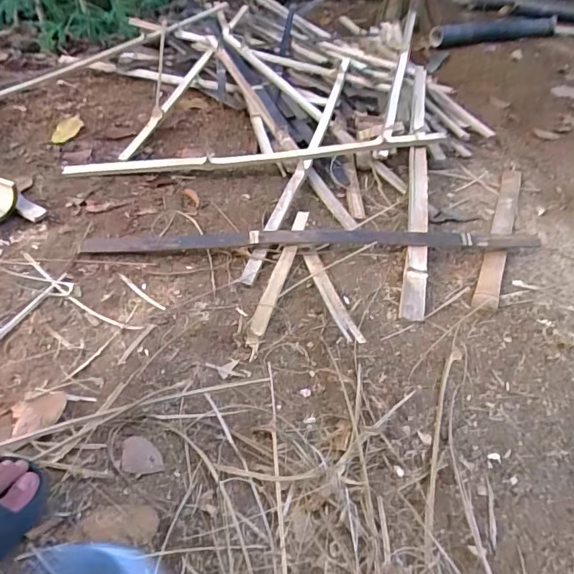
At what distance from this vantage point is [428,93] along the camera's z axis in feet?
4.253

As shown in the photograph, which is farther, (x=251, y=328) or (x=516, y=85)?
(x=516, y=85)

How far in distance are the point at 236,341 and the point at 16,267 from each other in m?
0.421

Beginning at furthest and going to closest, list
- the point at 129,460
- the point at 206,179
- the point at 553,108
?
1. the point at 553,108
2. the point at 206,179
3. the point at 129,460

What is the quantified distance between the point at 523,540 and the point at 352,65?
122.6 cm

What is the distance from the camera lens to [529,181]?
3.722ft

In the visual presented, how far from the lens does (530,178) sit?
1146mm

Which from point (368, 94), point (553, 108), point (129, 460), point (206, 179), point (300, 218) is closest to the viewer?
point (129, 460)

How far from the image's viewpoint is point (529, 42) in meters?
1.781

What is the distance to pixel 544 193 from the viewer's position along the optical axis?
1.100m

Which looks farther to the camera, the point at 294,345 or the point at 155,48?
the point at 155,48

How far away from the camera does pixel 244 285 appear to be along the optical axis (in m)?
0.825

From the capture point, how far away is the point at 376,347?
75.0 centimetres

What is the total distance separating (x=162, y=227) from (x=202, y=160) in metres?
0.210

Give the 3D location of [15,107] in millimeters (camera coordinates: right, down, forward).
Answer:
(-746, -493, 1255)

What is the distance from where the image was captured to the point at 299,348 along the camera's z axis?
28.92 inches

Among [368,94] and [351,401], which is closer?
[351,401]

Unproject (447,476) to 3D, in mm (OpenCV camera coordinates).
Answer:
(214, 253, 609)

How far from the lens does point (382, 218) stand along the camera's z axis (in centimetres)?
97.4

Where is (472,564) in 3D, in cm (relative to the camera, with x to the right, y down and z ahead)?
(21.7, 32.5, 53.4)

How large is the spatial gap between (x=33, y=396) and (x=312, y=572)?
1.439 feet

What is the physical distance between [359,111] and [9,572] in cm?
121.8

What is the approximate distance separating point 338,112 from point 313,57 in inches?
12.39
